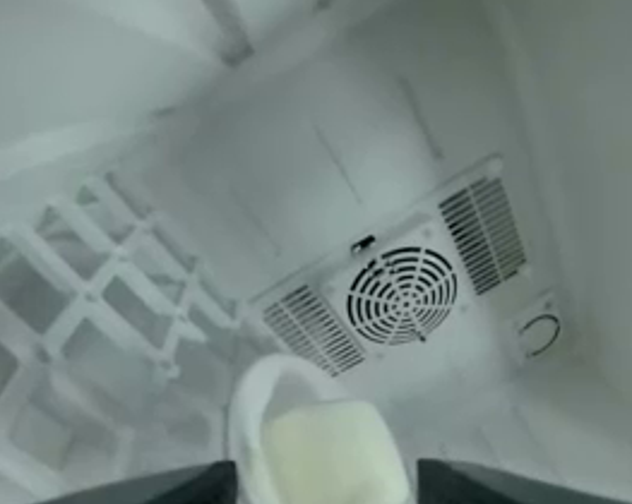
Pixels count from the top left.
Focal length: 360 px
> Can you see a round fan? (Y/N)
Y
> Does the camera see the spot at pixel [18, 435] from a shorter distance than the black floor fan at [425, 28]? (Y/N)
not in the image
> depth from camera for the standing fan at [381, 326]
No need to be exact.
standing fan not visible
